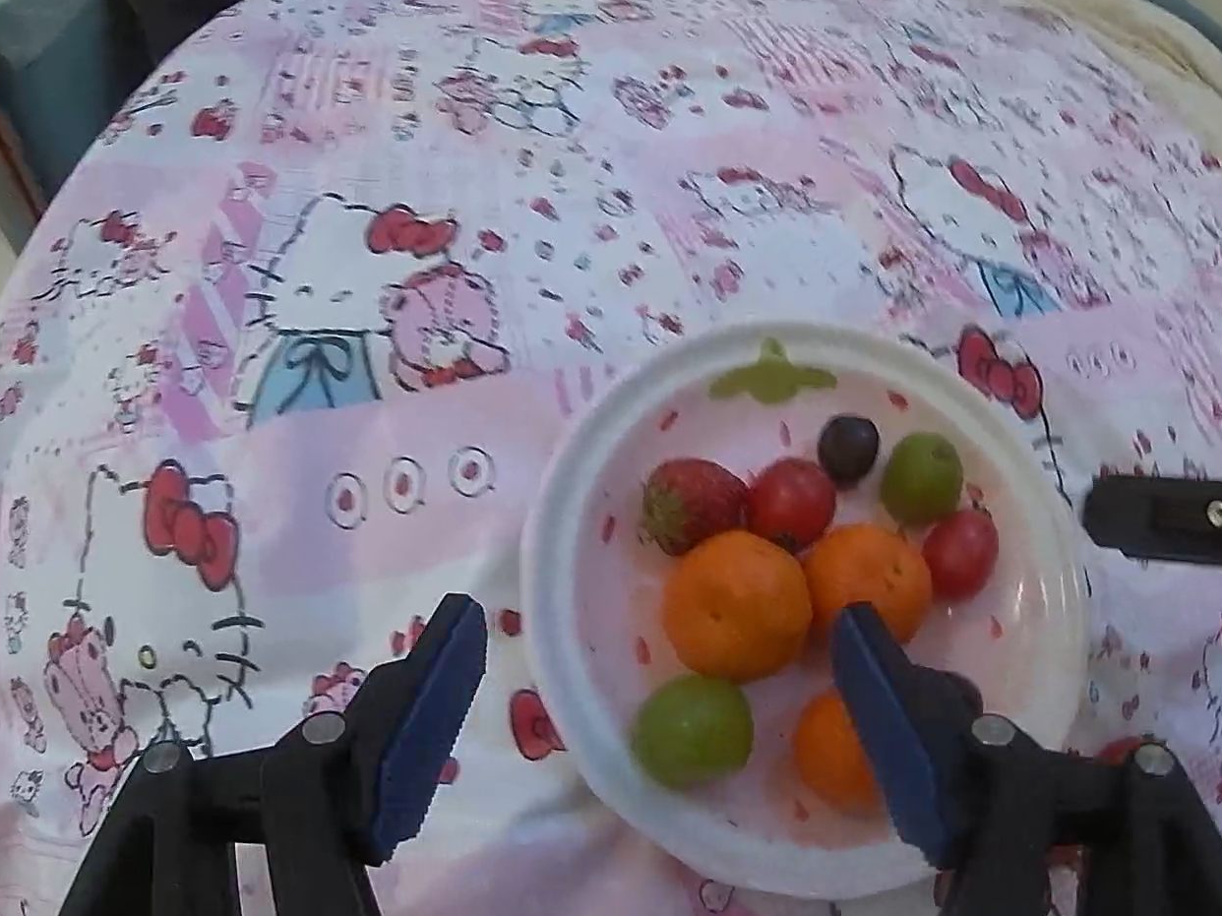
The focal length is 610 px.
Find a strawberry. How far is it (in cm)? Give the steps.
Position in the image: (693, 502)
Endpoints: (641, 522), (739, 478)
Apparent span = √((739 − 641)² + (522 − 478)²) = 107 px
Physical span ≈ 3.3 cm
Distance from the camera = focal length × physical span ÷ apparent span = 610 × 3.3 ÷ 107 = 18.8 cm
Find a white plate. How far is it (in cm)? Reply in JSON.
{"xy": [555, 598], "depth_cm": 16.6}
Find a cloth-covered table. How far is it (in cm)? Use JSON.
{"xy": [358, 214], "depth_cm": 24.2}
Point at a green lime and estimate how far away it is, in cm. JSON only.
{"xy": [693, 731], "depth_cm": 14.6}
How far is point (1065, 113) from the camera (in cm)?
40.8
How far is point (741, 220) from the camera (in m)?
0.268
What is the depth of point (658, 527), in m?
0.184
